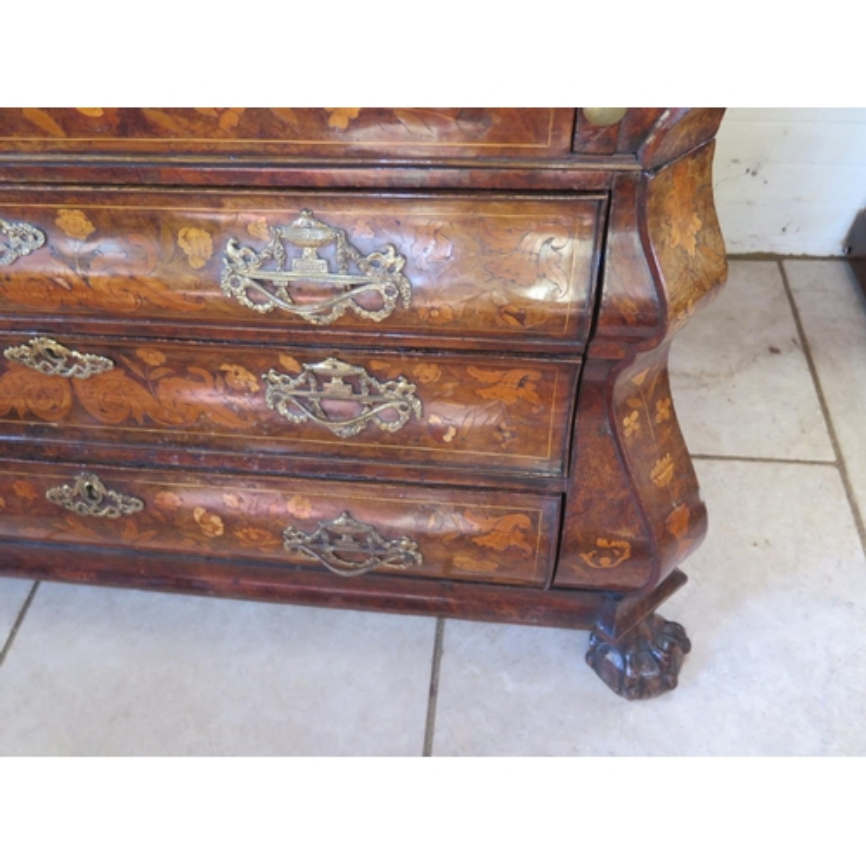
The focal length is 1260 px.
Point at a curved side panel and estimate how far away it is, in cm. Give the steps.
Pixel: (634, 387)
Opposite edges: (613, 588), (676, 161)
Apparent size = √((676 − 613)² + (588 − 161)²) = 432 px
Actual size ≈ 40.2 cm
Distance = focal length × actual size ÷ apparent size = 1260 × 40.2 ÷ 432 = 117.2 cm
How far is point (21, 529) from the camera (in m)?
1.36
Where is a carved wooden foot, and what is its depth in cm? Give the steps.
Pixel: (639, 643)
Opposite edges: (622, 697), (672, 572)
Apparent size = √((672 − 622)² + (697 − 572)²) = 135 px
Actual size ≈ 14.6 cm
Distance = focal length × actual size ÷ apparent size = 1260 × 14.6 ÷ 135 = 136.3 cm
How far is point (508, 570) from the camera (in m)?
1.29
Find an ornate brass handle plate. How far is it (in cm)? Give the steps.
Pixel: (314, 271)
Opposite edges: (224, 265), (411, 284)
Apparent size = √((411 − 224)² + (284 − 265)²) = 188 px
Actual size ≈ 16.2 cm
Distance = focal length × actual size ÷ apparent size = 1260 × 16.2 ÷ 188 = 108.6 cm
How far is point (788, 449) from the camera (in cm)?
162.3
